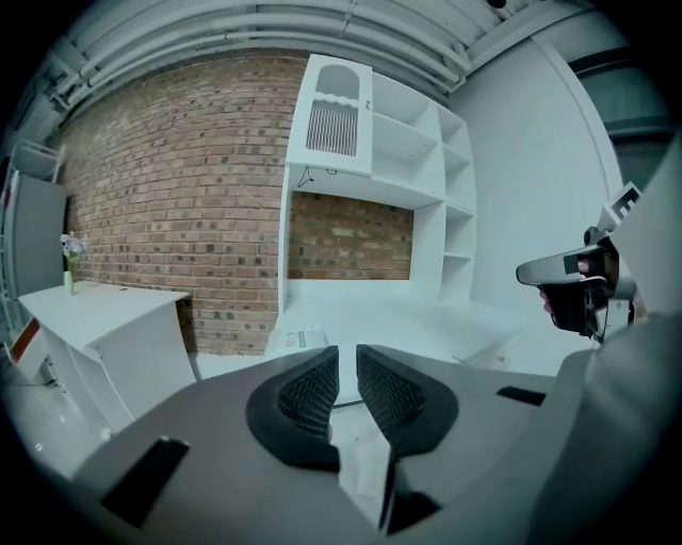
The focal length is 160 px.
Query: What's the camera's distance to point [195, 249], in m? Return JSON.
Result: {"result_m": 0.643}
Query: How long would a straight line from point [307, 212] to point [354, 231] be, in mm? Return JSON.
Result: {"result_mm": 269}
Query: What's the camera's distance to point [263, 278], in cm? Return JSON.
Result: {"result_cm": 76.6}
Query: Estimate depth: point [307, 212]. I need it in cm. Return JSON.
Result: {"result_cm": 77.8}
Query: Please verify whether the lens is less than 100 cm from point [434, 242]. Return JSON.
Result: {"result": true}
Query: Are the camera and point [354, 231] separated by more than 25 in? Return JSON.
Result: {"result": true}
